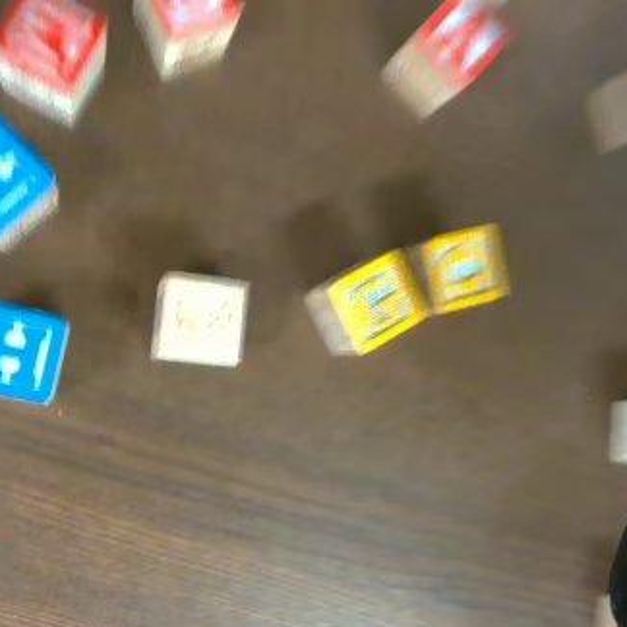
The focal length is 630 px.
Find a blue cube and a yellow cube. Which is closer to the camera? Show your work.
Blue cube: pixel (18, 335), depth ≈ 21.5 cm
Yellow cube: pixel (461, 262), depth ≈ 25.8 cm
Compare the depths: 21.5 < 25.8
Closer: blue cube
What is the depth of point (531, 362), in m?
0.30
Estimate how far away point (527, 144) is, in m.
0.30
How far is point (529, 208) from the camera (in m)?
0.30
